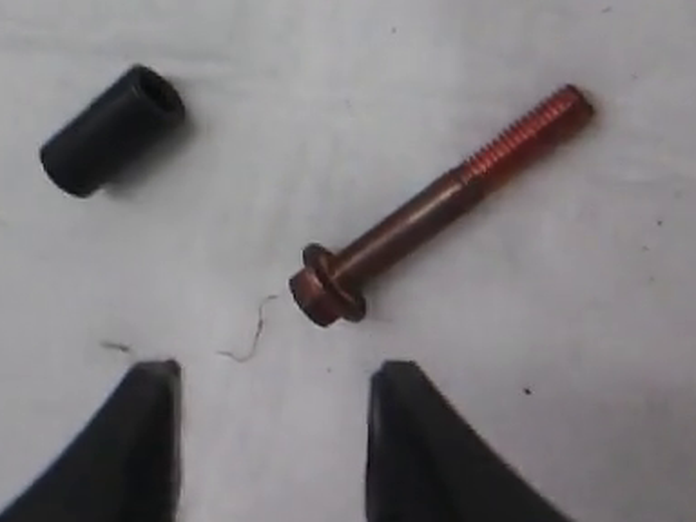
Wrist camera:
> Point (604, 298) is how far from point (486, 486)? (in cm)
10.1
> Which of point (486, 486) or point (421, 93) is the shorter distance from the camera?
point (486, 486)
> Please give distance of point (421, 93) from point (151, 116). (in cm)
5.9
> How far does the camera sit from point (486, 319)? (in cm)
18.9
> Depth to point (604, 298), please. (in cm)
18.1
